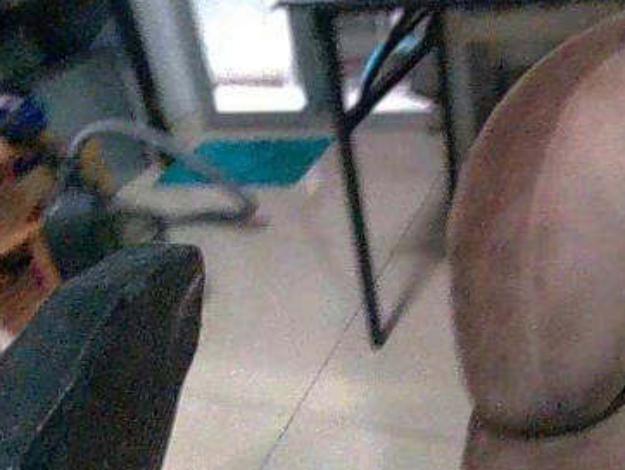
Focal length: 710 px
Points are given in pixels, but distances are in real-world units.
distance from point (x=534, y=95) to point (x=598, y=88) is roughly 5.9 cm
The Euclidean distance from point (x=145, y=296) to point (x=76, y=413) measures 1.8 cm.
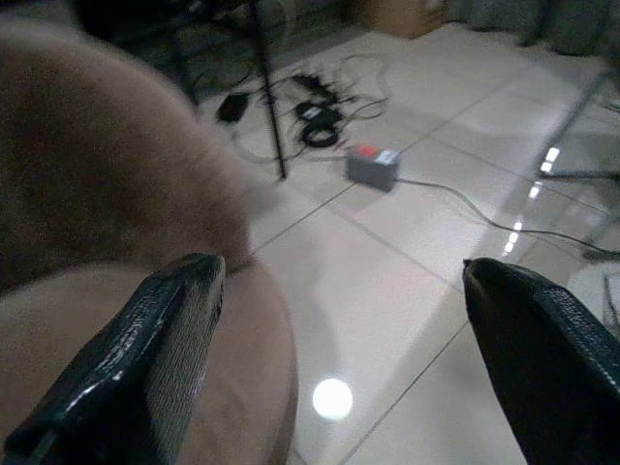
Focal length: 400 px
distance from point (x=598, y=354) to point (x=331, y=313) is roughly 87.3 cm
The Euclidean distance from point (x=366, y=214) to point (x=197, y=185) measures 71.4 cm.
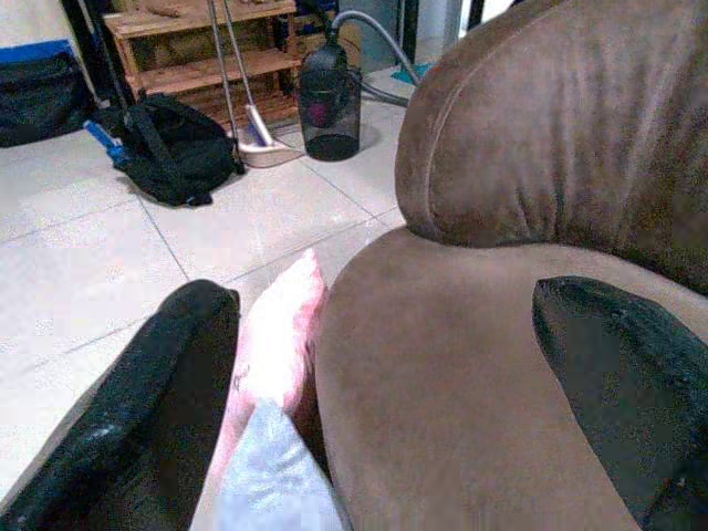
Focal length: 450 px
distance from point (x=343, y=319) to point (x=600, y=426) is roughly 46.1 cm
The Euclidean distance from point (x=429, y=420) to point (x=419, y=232) measures 29.4 cm.
